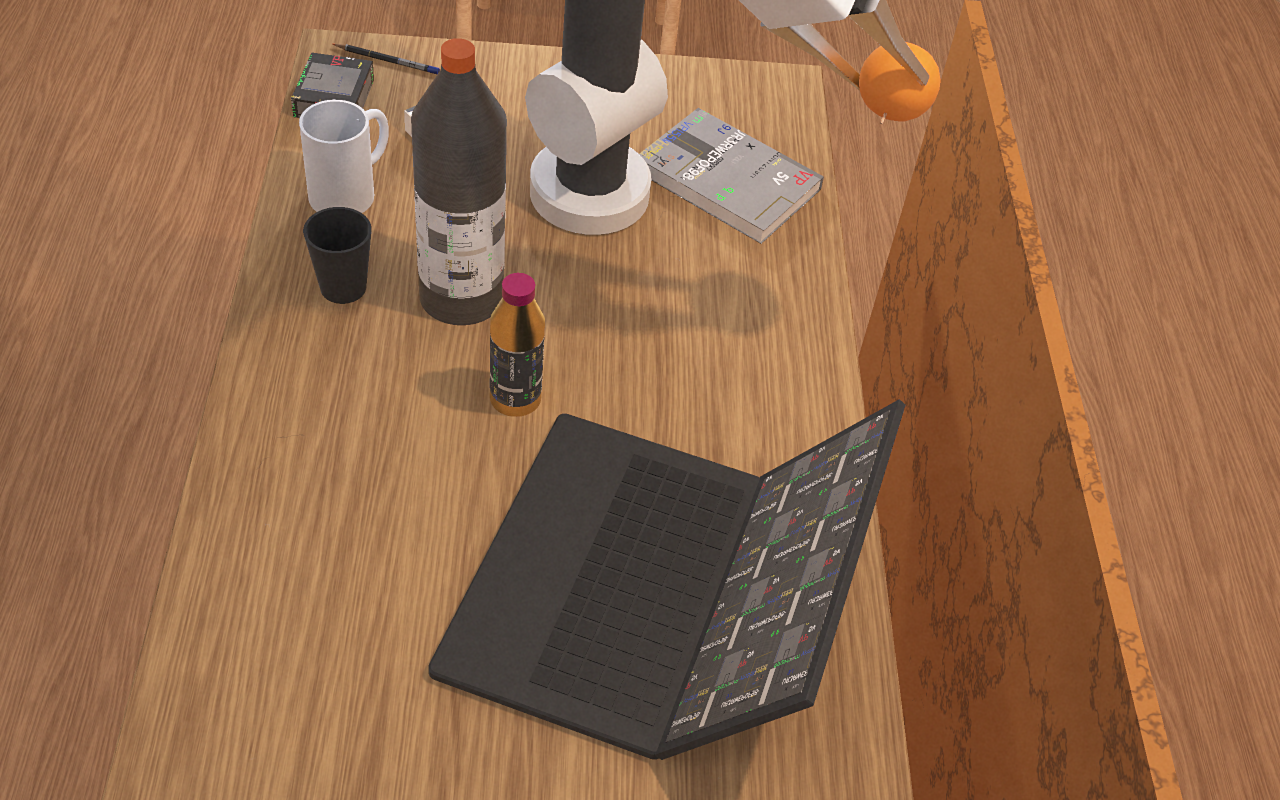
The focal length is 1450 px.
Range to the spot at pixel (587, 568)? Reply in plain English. About 1.3 m.
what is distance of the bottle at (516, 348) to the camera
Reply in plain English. 1.3 m or so.
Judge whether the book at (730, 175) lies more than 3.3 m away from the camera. no
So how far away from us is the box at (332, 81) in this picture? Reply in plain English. It's roughly 1.7 m from the lens.
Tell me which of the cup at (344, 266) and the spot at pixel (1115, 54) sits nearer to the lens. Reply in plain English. The cup at (344, 266).
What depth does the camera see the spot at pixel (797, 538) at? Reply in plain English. The depth is 1.2 m.
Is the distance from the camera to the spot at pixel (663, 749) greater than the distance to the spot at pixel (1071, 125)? no
